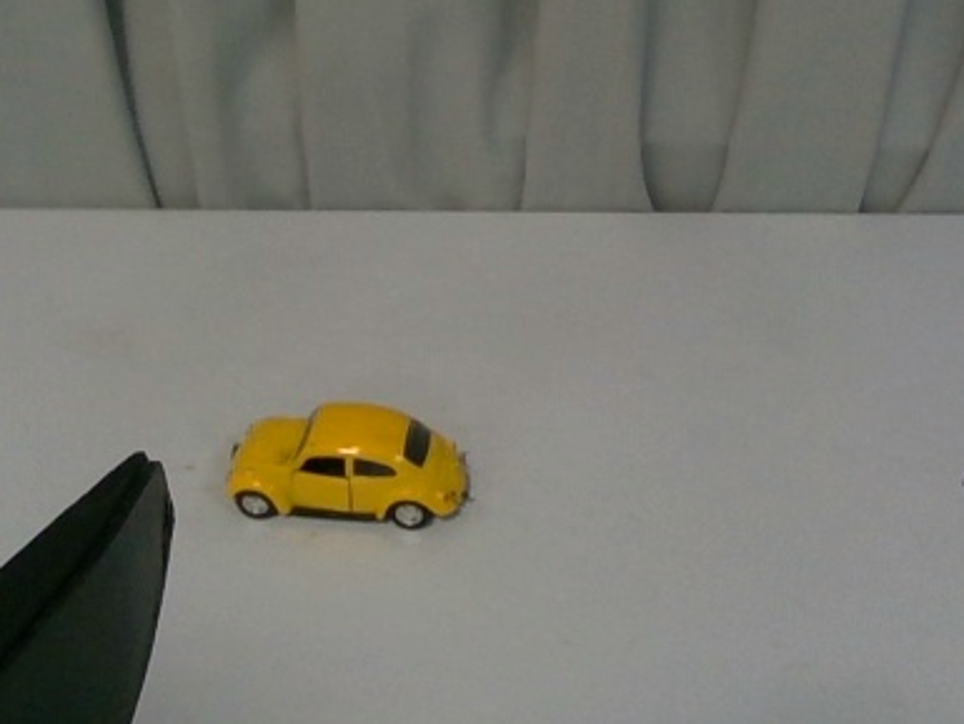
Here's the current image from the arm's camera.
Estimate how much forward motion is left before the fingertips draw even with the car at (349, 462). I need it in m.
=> About 0.236 metres
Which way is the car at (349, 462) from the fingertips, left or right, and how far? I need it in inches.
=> 1.9 inches to the left
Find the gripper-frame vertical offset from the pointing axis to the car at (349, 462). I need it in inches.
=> 8.6 inches down
